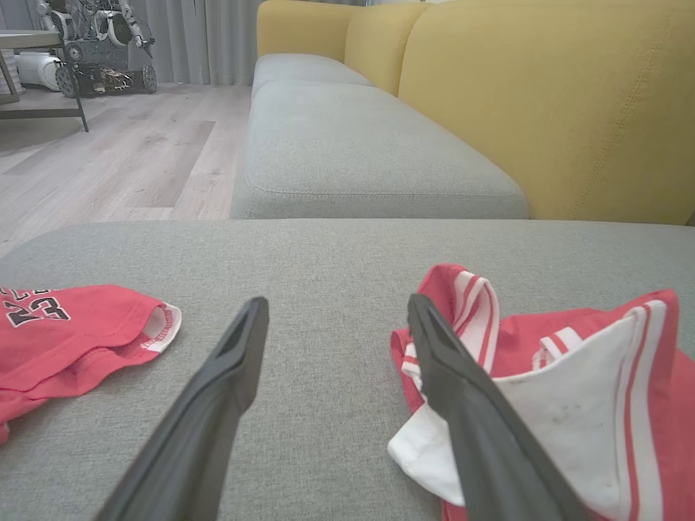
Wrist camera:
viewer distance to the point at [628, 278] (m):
0.358
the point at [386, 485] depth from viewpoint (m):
0.178
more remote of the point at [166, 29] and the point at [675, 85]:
point at [166, 29]
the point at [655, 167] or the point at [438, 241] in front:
point at [438, 241]
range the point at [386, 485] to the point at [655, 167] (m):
0.733
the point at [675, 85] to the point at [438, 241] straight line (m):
0.497
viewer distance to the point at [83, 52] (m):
2.532
